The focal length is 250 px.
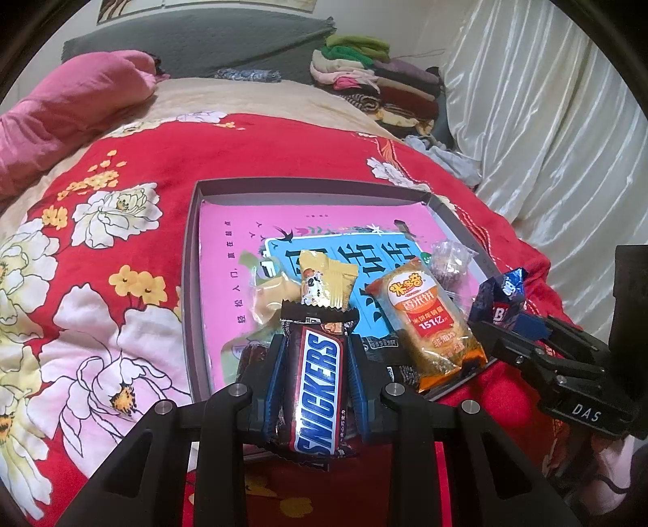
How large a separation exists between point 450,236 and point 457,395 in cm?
21.4

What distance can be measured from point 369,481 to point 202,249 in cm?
20.1

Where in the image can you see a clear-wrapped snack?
(449,259)

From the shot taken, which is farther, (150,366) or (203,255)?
(203,255)

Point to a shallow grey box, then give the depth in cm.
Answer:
(194, 259), 16.7 cm

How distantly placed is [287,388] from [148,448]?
61 mm

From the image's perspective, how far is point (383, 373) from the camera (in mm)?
89

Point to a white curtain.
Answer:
[546,121]

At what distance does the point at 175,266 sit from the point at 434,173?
21.31 inches

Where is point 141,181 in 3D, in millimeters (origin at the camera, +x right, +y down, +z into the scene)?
(-203, -110, 217)

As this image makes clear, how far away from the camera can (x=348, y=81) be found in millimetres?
1204

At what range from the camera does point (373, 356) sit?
5.15 inches

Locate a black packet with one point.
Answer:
(383,353)

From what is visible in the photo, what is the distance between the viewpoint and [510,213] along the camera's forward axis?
1.098 metres

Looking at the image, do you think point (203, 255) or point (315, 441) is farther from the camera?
point (203, 255)

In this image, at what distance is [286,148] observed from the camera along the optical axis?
14.57 inches

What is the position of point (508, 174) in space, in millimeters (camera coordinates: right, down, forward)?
(1103, -599, 1054)

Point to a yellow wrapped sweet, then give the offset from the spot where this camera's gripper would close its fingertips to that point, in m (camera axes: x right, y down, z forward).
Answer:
(326, 284), offset (0.005, -0.031, 0.011)

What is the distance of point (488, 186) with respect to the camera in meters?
1.164

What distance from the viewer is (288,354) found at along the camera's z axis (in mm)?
109

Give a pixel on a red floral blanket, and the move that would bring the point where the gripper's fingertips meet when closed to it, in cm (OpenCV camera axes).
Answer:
[133,162], offset (-25.3, -19.2, 11.5)

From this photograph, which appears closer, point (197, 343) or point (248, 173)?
point (197, 343)

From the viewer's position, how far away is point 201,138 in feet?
1.086
